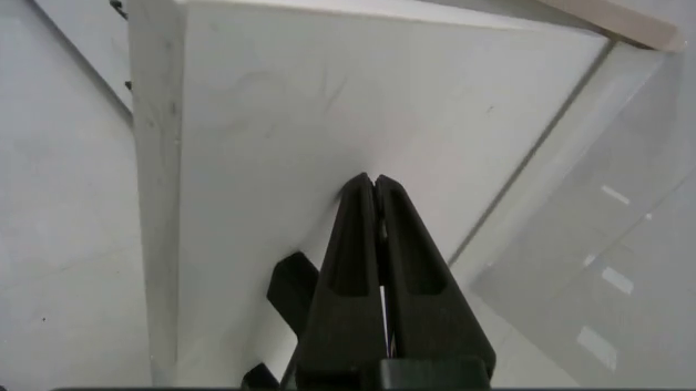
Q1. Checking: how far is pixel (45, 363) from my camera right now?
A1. 0.650 m.

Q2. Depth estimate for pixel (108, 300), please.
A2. 0.764 m.

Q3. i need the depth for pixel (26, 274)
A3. 0.735 m.

